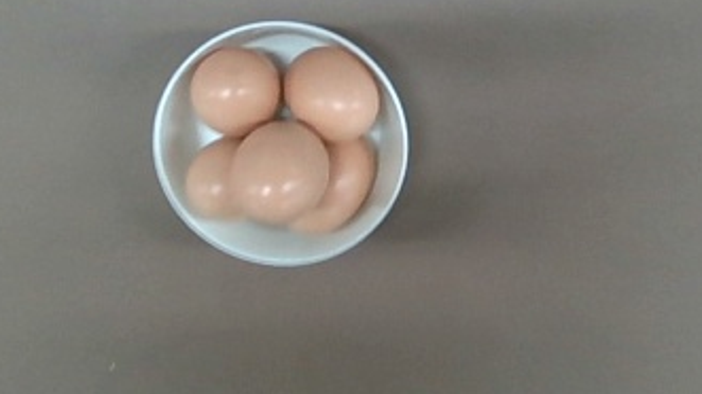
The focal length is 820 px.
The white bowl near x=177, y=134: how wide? roughly 4.8 inches
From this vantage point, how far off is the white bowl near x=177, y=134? roughly 15.7 inches
